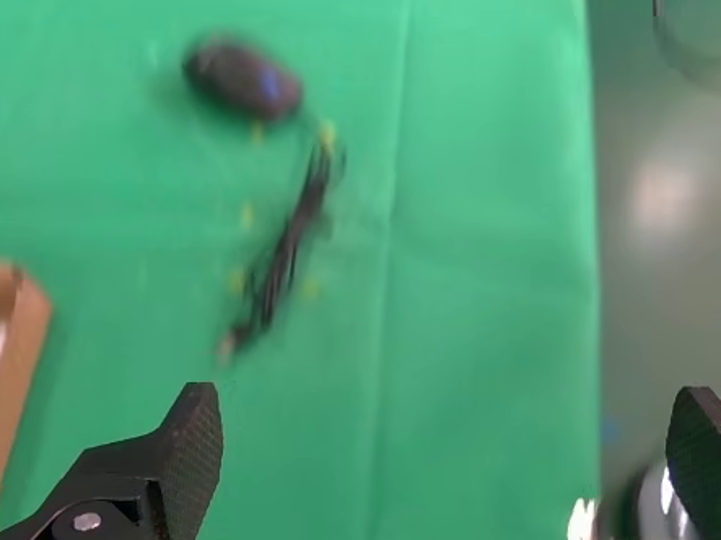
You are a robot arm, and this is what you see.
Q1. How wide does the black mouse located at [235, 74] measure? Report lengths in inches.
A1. approx. 2.2 inches

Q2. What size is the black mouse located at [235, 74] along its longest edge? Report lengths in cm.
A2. approx. 10.6 centimetres

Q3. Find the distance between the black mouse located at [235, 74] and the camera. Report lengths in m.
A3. approx. 0.605 metres

